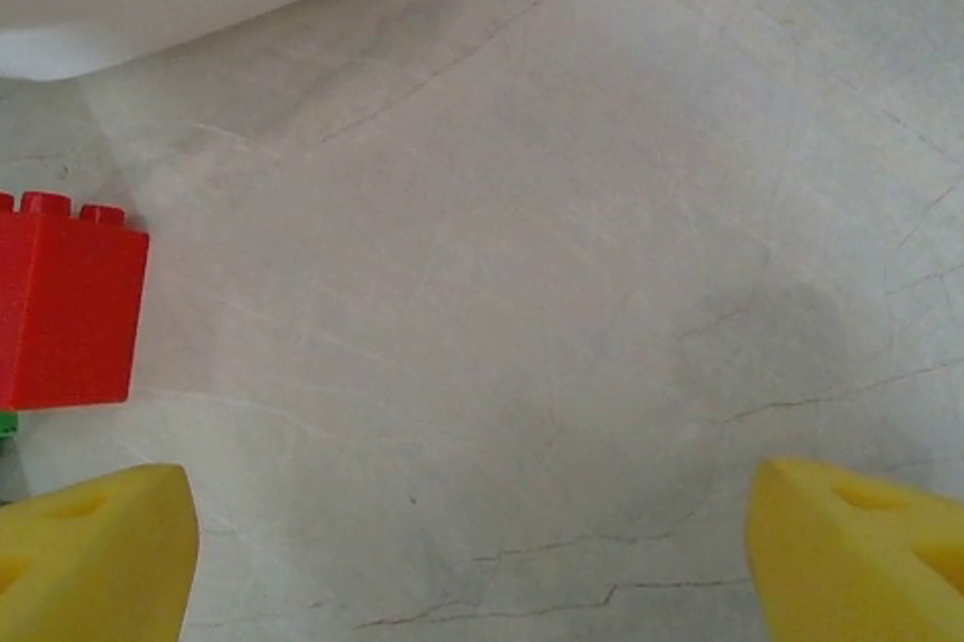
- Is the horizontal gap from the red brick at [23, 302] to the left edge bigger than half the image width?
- No
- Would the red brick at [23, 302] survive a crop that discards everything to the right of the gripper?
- Yes
